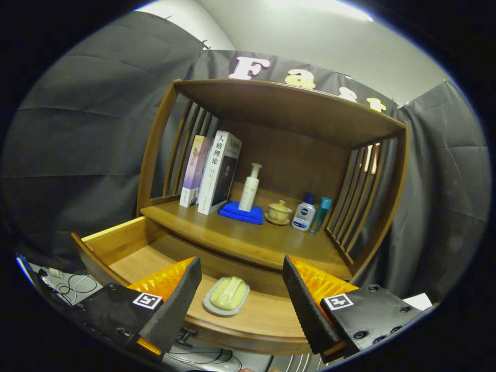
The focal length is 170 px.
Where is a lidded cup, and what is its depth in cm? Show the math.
Pixel: (279, 212)
Edge pixels: (267, 209), (292, 216)
Span in pixels = √((292 - 267)² + (216 - 209)²) = 26 px
Actual span ≈ 8.5 cm
Depth = focal length · actual span / span in pixels = 170 · 8.5 / 26 = 55.6 cm
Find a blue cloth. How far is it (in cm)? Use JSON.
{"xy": [239, 213], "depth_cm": 49.4}
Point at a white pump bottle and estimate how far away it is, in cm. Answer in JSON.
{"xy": [250, 188], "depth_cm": 53.4}
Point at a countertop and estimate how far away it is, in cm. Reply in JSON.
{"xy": [243, 238], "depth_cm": 38.2}
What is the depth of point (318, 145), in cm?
56.9
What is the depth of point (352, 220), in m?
0.391
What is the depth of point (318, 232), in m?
0.511
